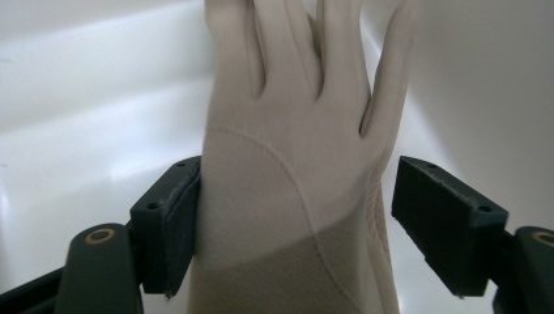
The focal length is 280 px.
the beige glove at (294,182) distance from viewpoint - 3.4 in
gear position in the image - Gear not visible
